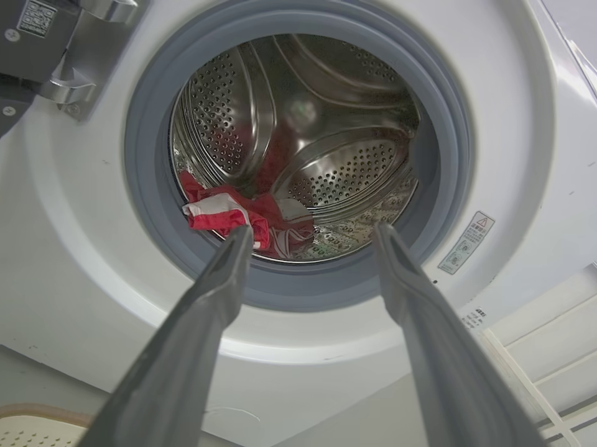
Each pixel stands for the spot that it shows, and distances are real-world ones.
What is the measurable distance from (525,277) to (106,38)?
479mm

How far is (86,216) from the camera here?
344 mm

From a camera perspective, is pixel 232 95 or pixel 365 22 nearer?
pixel 365 22

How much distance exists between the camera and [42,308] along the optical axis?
396mm

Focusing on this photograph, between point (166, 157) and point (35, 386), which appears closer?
point (166, 157)

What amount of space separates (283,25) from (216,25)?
0.177 feet

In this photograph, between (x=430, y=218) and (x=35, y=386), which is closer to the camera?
(x=430, y=218)

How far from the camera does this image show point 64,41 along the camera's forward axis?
209mm

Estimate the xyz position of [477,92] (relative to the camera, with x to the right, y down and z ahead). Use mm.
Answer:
(158, -116, 257)

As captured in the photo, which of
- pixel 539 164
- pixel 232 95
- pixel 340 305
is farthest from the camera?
pixel 232 95

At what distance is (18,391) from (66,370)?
0.064 meters

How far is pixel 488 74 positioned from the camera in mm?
248

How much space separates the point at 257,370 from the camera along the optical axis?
44.3 cm

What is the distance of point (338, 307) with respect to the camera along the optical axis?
39.6cm

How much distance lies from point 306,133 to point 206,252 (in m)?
0.381

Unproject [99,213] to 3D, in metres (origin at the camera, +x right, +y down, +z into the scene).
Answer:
(-0.215, -0.011, 0.341)

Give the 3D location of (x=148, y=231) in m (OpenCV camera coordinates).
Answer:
(-0.168, 0.009, 0.354)

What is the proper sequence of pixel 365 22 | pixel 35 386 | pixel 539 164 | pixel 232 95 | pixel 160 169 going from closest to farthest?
pixel 365 22
pixel 539 164
pixel 160 169
pixel 35 386
pixel 232 95

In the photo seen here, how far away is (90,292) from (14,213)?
11.5 cm

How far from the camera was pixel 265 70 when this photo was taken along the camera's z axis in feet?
1.952

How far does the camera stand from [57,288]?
1.231 feet

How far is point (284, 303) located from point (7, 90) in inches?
12.85

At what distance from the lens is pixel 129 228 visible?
0.351 metres
